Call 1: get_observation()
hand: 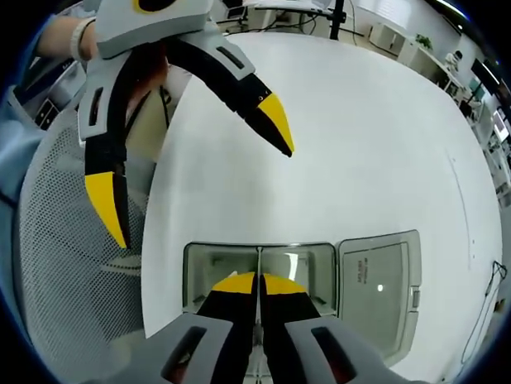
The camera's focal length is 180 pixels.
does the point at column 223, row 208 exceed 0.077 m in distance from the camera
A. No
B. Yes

B

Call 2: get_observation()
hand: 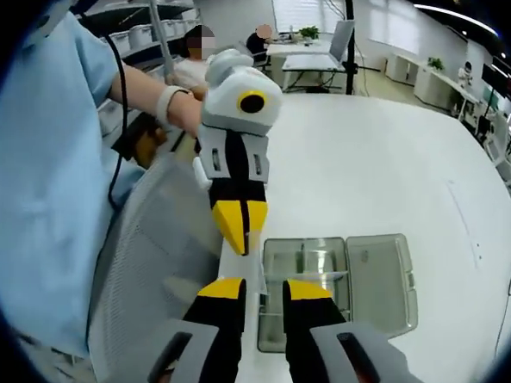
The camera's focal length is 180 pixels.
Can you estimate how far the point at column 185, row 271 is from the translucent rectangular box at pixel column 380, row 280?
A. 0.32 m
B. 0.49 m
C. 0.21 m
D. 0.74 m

A

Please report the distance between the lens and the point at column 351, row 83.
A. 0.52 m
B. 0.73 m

B

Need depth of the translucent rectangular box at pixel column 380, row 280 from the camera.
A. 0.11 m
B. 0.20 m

B

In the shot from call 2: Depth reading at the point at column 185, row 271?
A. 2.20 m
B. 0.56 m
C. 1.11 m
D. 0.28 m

D

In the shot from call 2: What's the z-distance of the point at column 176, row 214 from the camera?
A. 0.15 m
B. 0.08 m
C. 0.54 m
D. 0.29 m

D

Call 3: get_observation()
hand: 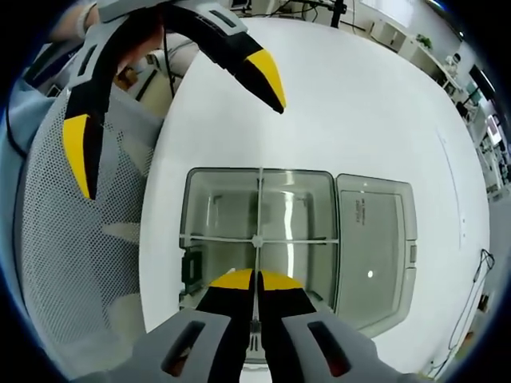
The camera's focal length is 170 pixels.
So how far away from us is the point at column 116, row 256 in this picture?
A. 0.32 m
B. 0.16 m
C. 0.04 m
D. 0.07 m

B

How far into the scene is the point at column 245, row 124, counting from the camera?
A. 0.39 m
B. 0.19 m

B

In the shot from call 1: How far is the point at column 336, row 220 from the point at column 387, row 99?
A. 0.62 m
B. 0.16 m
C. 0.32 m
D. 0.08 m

C

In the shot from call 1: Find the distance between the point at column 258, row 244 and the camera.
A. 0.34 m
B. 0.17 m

B

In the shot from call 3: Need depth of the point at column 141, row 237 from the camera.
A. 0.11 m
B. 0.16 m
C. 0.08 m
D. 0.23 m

B

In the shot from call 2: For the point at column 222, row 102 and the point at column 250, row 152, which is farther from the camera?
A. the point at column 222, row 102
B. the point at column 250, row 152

B

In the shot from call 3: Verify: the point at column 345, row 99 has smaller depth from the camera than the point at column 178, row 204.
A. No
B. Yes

A

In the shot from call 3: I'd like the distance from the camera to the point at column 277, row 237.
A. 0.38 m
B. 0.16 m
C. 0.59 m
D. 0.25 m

B

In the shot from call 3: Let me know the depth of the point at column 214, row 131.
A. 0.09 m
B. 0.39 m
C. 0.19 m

C

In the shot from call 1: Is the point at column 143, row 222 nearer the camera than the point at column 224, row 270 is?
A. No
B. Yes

A

